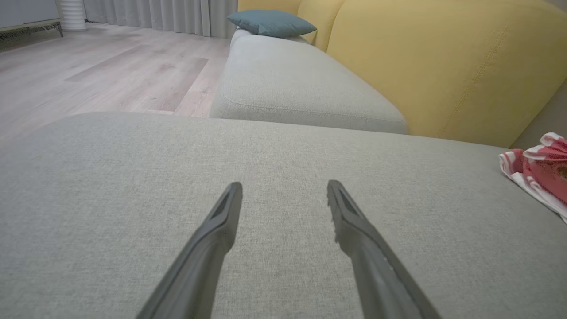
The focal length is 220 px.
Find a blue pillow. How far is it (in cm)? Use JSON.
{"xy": [276, 23], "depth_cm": 140.6}
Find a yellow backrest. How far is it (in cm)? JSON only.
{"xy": [461, 59], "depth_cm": 51.6}
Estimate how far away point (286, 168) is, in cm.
25.8
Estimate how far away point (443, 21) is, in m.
0.573
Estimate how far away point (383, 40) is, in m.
0.826
